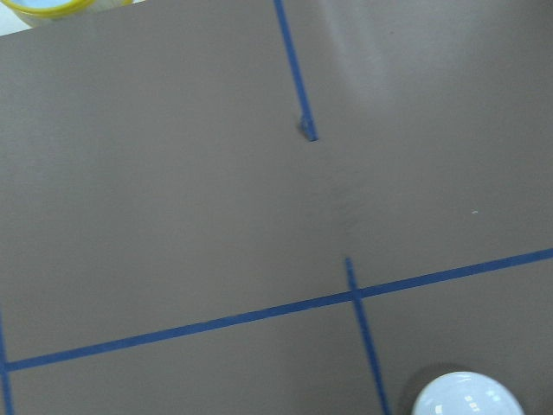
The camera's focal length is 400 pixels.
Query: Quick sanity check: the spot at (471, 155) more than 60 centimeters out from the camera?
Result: no
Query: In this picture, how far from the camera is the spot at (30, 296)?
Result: About 45.6 centimeters from the camera.
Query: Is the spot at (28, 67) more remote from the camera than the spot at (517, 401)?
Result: yes
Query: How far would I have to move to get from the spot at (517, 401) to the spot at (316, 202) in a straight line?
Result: My estimate is 28.7 centimeters.
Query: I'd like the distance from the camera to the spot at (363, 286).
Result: 42.9 centimeters.
